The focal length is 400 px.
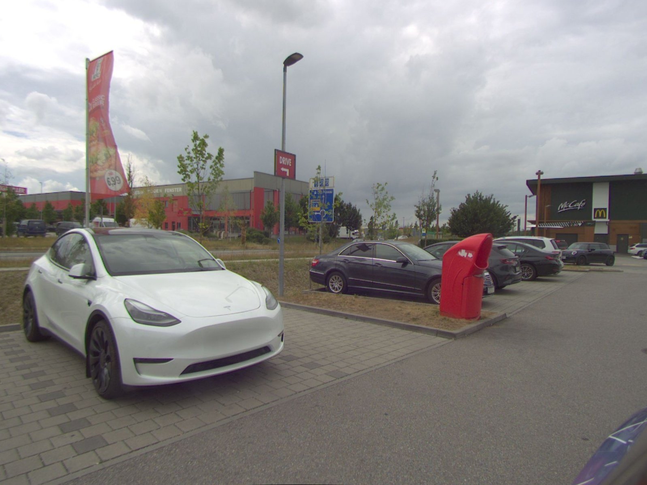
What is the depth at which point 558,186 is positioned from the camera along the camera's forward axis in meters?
55.1

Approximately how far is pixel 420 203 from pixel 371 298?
21.8 m

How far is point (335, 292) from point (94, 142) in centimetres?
804

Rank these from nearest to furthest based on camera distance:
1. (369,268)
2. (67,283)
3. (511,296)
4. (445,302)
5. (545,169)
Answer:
(67,283)
(445,302)
(369,268)
(511,296)
(545,169)

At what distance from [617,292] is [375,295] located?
708cm

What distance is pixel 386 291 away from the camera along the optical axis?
10.1 metres

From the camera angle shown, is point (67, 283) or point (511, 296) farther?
point (511, 296)

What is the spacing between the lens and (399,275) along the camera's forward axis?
981 cm

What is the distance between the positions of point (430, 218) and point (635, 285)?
56.1 ft

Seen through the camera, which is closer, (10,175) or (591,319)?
(591,319)

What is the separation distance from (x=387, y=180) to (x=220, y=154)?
12.1m

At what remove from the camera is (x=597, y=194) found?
2089 inches

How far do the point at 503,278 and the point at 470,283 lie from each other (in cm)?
473

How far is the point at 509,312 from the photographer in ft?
27.9

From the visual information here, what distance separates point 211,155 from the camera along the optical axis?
42.9ft

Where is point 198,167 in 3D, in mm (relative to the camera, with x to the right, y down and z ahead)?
(-4155, -2409, 13092)

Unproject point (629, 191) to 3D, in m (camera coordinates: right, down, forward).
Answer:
(37.38, -6.06, 51.48)

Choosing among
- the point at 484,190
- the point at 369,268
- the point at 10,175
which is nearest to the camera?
the point at 369,268

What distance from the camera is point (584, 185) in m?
53.8

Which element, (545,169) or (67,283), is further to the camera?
(545,169)

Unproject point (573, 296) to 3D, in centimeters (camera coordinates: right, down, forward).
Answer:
(656, 135, 1101)

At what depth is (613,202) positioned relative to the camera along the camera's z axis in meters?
52.3

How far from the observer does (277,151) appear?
10.0m
